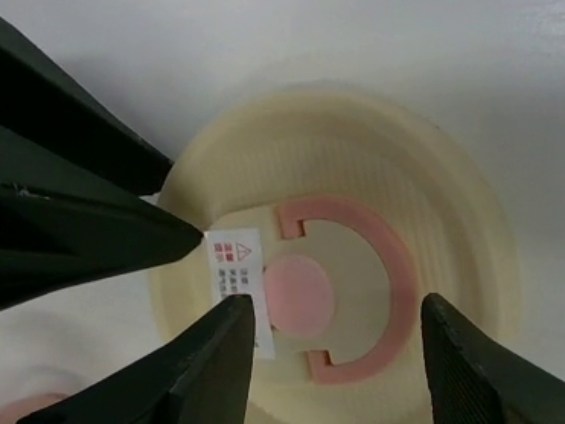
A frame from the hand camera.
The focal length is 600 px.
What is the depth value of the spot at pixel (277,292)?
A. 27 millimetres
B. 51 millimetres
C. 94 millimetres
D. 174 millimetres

D.

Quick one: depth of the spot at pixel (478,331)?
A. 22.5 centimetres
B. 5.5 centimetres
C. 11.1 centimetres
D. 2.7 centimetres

C.

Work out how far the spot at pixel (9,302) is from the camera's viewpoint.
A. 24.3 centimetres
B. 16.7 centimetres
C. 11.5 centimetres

B.

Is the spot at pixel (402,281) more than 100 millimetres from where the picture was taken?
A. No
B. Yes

B.

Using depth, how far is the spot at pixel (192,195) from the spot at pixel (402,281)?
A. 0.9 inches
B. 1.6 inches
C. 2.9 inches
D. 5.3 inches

C.

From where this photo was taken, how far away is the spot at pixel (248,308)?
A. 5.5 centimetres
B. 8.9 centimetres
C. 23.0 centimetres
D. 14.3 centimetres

D.

